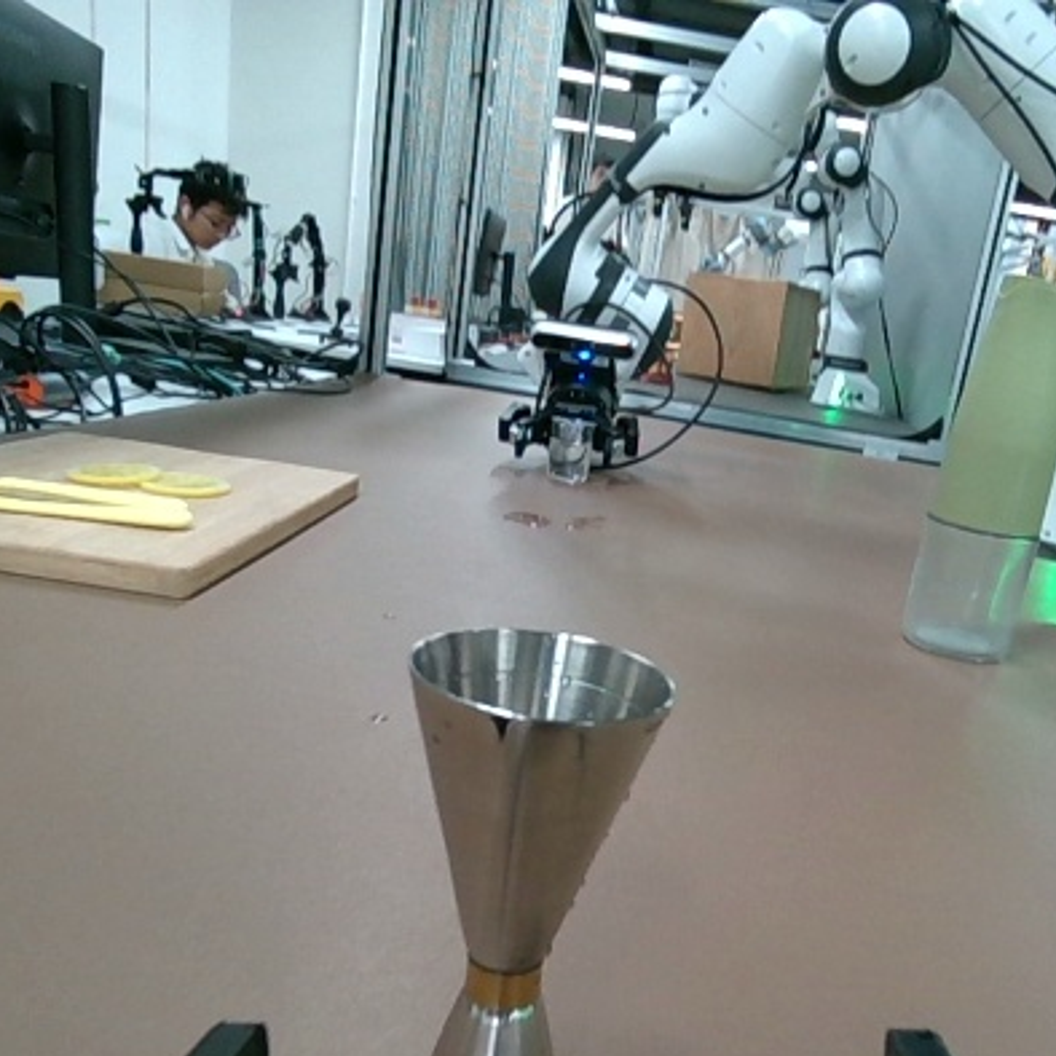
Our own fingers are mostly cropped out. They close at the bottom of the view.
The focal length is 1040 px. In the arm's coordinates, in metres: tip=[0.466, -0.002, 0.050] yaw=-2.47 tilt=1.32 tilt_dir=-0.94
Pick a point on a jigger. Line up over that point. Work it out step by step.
Jigger: at (521, 845)
Going straight down, the gripper lands: below the image
Gap right in the image ~ -0.014 m
Gap up in the image ~ 0.027 m
Image right, in the arm's axes = (cos(yaw), sin(yaw)) = (cos(-2.47), sin(-2.47)) = (-0.783, -0.622)
Image up, in the arm's axes = (-sin(yaw), cos(yaw)) = (0.622, -0.783)
Move = gap right * image right + gap up * image up = -0.014 * (-0.783, -0.622) + 0.027 * (0.622, -0.783) = (0.028, -0.012) m
Target = tip + move = (0.466, -0.002) + (0.028, -0.012) = (0.494, -0.014) m
Length of the move = sqrt(0.028**2 + (-0.012)**2) = 0.030 m
Already lined up (within 0.02 m)? 0.030 >= 0.02, so no
